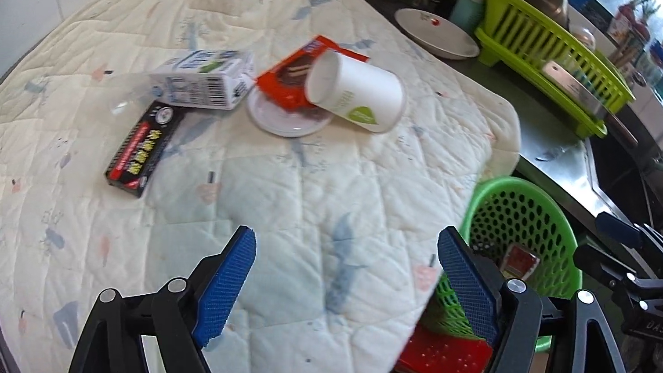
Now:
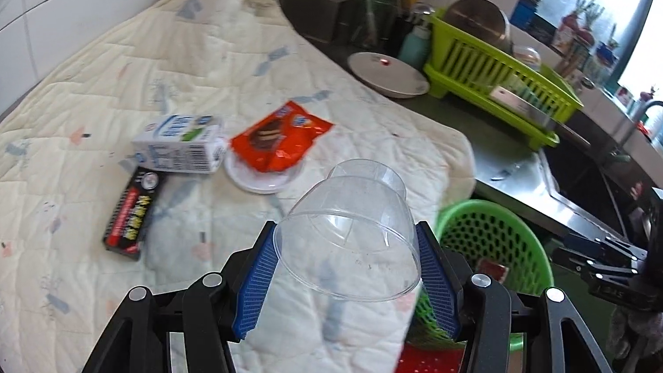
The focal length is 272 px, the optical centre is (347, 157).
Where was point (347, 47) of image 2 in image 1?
[396, 4]
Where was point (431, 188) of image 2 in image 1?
[472, 155]
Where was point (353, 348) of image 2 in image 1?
[357, 324]
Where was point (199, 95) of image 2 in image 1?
[232, 35]
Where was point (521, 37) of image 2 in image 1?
[577, 17]
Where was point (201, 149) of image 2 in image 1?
[219, 81]
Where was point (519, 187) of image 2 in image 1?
[561, 172]
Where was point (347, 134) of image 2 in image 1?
hidden
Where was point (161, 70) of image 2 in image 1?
[193, 8]
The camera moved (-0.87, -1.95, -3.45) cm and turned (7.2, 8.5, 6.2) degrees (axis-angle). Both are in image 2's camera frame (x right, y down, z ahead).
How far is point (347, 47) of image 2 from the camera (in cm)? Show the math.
Match in image 1: (396, 4)
Lens distortion: too large to triangulate
Estimated depth: about 69.4 cm
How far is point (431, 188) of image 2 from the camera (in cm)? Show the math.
Match in image 1: (472, 155)
Lens distortion: too large to triangulate
Estimated depth: about 37.0 cm
